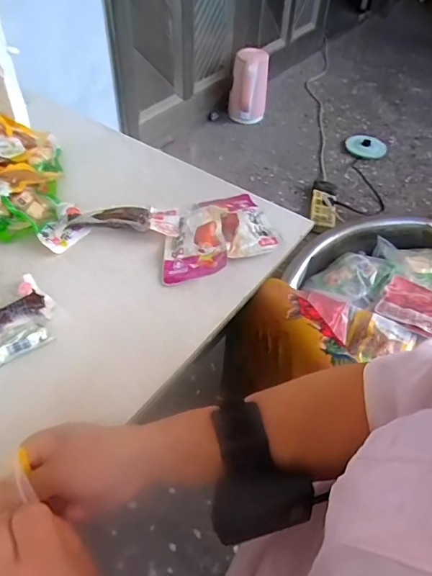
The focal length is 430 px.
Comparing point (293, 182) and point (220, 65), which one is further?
point (220, 65)

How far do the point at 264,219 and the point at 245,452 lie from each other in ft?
1.178

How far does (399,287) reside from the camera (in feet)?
3.022

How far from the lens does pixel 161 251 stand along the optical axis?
0.562 metres

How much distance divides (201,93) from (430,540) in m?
1.694

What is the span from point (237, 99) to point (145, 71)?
0.459 metres

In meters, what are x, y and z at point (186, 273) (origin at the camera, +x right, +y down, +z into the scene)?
(-0.036, -0.017, 0.529)

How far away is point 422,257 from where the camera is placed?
1001 mm

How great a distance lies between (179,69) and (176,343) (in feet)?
4.398

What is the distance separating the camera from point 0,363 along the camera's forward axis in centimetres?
43.4

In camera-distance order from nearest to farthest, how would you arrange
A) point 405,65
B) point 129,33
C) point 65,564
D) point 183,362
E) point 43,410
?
point 65,564 → point 43,410 → point 183,362 → point 129,33 → point 405,65

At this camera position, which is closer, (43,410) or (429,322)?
(43,410)

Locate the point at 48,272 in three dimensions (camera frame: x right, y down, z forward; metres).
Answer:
(-0.206, -0.019, 0.530)

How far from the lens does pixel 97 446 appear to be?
12.60 inches

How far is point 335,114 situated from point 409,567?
1936mm

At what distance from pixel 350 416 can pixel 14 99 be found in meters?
0.681

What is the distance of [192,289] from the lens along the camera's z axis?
0.515 meters

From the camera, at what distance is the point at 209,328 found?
486 mm

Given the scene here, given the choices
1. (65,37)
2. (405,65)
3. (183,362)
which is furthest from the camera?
(405,65)

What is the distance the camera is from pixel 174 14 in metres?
1.386

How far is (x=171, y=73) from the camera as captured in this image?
1496mm

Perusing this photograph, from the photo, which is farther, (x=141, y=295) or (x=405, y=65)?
(x=405, y=65)

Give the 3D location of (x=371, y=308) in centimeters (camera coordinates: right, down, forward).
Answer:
(33.5, 4.4, 92.5)
